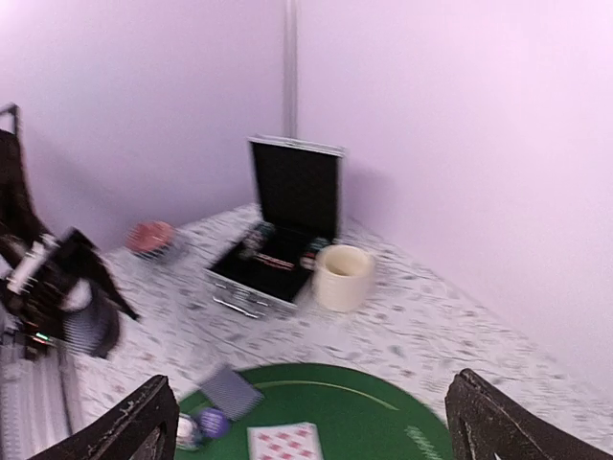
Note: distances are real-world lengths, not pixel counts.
The distance separating point 567,90 and point 193,409 is roughly 70 centimetres.
Point 307,433 appears at a camera distance of 38 centimetres.
From where the picture was taken, point 517,279 is about 51 centimetres away.
The scene depth at point 419,397 is 41 centimetres.
When point 193,409 and point 457,264 are compared by distance to the camera, the closer is point 193,409.
Measured in 3D, the distance from point 517,279 to point 307,433 is 44 centimetres.
Of the two, point 502,335 and point 567,90, the farther is point 502,335.
